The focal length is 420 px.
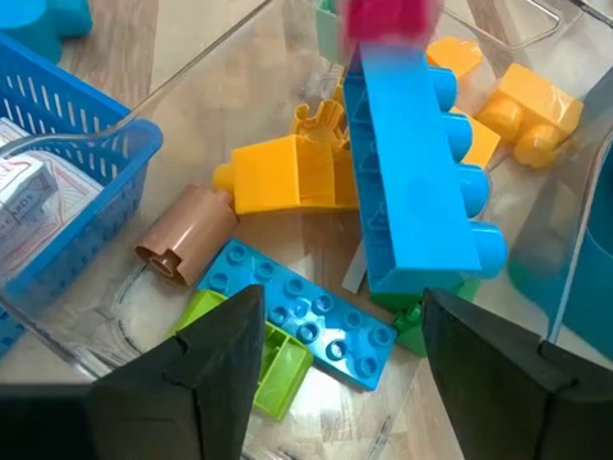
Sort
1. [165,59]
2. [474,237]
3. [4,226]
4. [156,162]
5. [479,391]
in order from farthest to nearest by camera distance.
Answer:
[165,59] → [156,162] → [474,237] → [4,226] → [479,391]

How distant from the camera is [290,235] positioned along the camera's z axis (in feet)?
0.761

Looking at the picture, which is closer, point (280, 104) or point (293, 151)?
point (293, 151)

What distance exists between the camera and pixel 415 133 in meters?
0.197

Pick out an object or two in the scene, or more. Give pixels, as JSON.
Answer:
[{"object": "clear plastic container", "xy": [593, 192]}]

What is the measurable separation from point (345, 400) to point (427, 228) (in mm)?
93

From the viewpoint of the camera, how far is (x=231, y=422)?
0.077 metres

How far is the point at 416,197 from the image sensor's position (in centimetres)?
18.0

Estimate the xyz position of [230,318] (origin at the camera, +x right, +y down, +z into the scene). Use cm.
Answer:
(-1.5, 1.8, 8.3)

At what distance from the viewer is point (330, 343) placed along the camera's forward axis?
19.5cm

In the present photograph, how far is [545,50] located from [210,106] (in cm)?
31.6

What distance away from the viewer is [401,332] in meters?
0.208

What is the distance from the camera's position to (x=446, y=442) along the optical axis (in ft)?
0.664

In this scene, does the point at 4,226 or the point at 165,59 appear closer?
the point at 4,226

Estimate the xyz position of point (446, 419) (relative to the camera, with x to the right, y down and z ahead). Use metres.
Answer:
(0.071, 0.096, 0.208)

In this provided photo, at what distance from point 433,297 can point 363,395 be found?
124mm

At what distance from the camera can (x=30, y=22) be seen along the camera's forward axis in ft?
0.714

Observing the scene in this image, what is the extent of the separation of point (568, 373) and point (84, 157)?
0.200 meters
